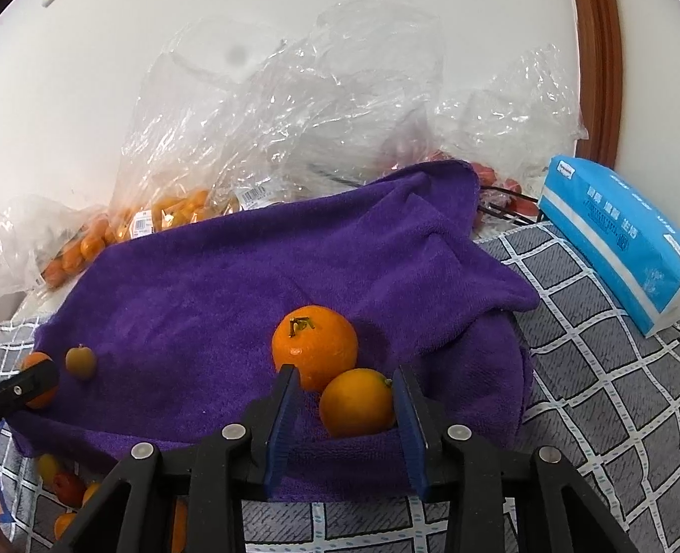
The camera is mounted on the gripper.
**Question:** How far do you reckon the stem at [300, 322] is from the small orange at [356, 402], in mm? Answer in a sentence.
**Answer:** As the crow flies, the stem at [300, 322] to the small orange at [356, 402] is 47 millimetres.

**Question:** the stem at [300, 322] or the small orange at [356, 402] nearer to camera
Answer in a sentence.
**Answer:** Comparing the stem at [300, 322] and the small orange at [356, 402], the smaller distance from the camera belongs to the small orange.

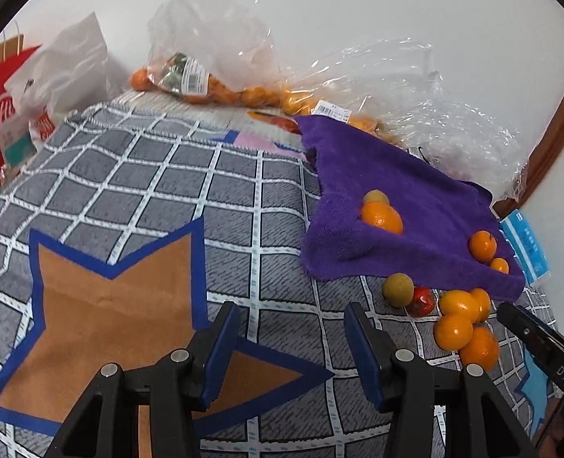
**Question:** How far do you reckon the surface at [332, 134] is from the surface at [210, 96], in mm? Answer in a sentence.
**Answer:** As the crow flies, the surface at [332, 134] to the surface at [210, 96] is 169 millimetres.

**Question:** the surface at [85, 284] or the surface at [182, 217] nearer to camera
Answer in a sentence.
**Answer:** Comparing the surface at [85, 284] and the surface at [182, 217], the smaller distance from the camera belongs to the surface at [85, 284].

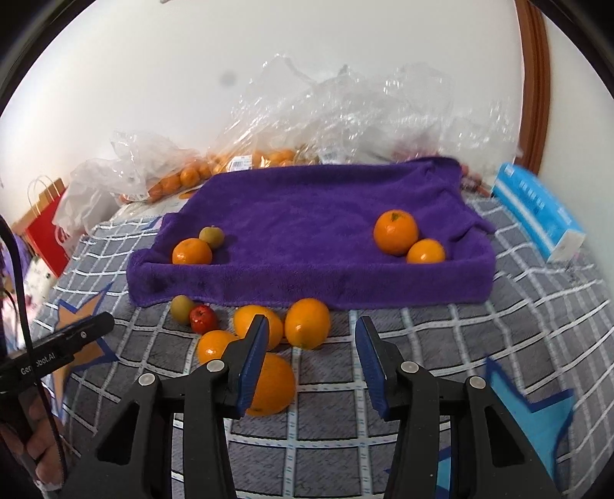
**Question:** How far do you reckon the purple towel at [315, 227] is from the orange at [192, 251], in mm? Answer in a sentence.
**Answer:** As the crow flies, the purple towel at [315, 227] to the orange at [192, 251] is 132 millimetres.

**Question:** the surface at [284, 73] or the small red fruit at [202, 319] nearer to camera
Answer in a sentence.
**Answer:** Comparing the surface at [284, 73] and the small red fruit at [202, 319], the smaller distance from the camera belongs to the small red fruit at [202, 319].

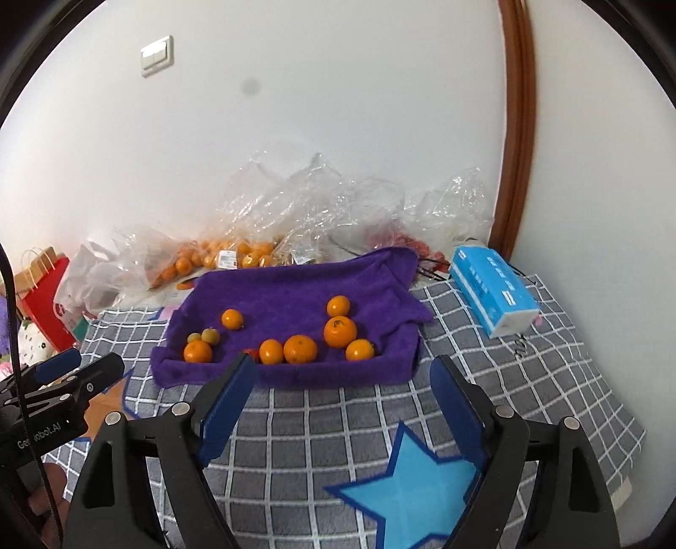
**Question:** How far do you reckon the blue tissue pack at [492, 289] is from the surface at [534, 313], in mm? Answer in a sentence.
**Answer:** As the crow flies, the blue tissue pack at [492, 289] to the surface at [534, 313] is 81 millimetres.

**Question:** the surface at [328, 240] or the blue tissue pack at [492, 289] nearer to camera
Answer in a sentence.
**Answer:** Comparing the surface at [328, 240] and the blue tissue pack at [492, 289], the smaller distance from the camera belongs to the blue tissue pack at [492, 289].

